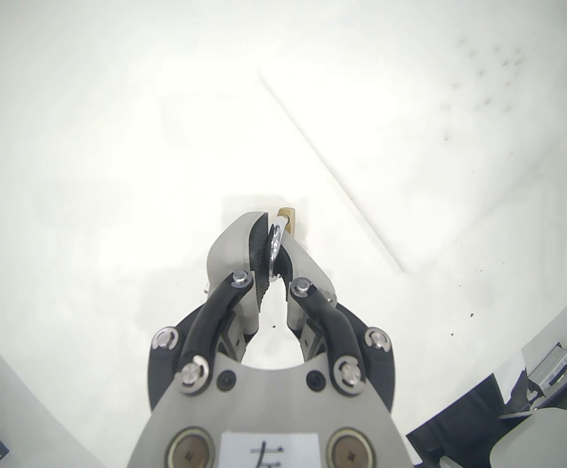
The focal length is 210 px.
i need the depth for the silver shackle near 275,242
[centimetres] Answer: 11.9cm
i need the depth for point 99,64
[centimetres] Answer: 14.4cm
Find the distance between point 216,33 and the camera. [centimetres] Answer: 14.7cm
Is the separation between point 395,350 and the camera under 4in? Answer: no
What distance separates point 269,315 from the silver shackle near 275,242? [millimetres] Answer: 88mm
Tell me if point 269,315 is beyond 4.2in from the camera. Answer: yes
